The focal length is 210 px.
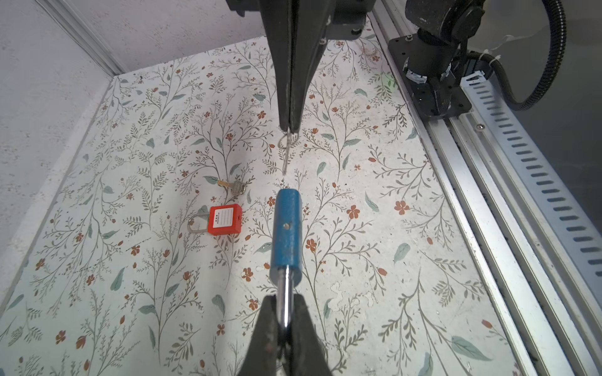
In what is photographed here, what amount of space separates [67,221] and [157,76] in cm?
38.2

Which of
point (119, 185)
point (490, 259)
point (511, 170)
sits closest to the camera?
point (490, 259)

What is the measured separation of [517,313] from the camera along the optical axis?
21.8 centimetres

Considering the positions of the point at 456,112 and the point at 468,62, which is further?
the point at 468,62

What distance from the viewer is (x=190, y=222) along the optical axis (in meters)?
0.35

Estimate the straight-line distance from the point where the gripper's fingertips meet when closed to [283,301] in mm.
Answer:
21

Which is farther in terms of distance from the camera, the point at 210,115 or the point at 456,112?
the point at 210,115

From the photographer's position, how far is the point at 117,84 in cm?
59.2

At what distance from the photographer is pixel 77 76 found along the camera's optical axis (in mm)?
563

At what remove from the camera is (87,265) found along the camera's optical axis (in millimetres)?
353

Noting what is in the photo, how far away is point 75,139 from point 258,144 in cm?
48.6

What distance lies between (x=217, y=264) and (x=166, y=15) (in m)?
0.63

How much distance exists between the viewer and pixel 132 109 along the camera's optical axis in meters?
0.52

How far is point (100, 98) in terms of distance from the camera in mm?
582

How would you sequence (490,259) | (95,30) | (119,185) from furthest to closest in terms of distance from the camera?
1. (95,30)
2. (119,185)
3. (490,259)

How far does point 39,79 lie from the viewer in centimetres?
48.1

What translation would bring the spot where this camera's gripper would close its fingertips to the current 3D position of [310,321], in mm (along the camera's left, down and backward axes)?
(-11, -5, 18)

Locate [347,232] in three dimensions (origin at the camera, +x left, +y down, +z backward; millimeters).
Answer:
(-88, 59, -287)

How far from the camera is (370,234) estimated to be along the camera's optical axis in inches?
10.98

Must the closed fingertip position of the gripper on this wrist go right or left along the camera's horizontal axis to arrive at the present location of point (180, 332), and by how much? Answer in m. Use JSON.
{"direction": "left", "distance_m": 0.134}

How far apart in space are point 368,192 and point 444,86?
0.713ft

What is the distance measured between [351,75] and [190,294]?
17.89 inches

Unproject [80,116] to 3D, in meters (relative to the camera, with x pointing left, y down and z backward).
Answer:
(0.535, -0.173, -0.557)

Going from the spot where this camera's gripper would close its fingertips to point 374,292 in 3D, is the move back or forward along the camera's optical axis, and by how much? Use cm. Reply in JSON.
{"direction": "forward", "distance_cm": 15.6}

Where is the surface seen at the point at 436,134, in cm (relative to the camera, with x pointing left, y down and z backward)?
(-23.7, -7.5, -32.4)

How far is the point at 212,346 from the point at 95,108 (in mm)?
640

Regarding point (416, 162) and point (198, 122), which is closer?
point (416, 162)
